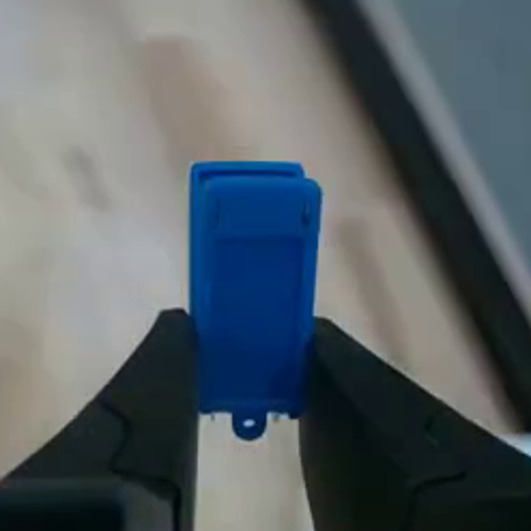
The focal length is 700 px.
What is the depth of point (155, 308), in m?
0.31
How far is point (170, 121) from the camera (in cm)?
33.6
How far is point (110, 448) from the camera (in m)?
0.07
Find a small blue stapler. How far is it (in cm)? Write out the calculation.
Pixel: (252, 265)
Edge pixels: (251, 439), (256, 162)
Span in pixels = √((256 - 251)² + (439 - 162)²) = 277 px
Actual span ≈ 4.0 cm
Depth = focal length · actual span / span in pixels = 700 · 4.0 / 277 = 10.1 cm
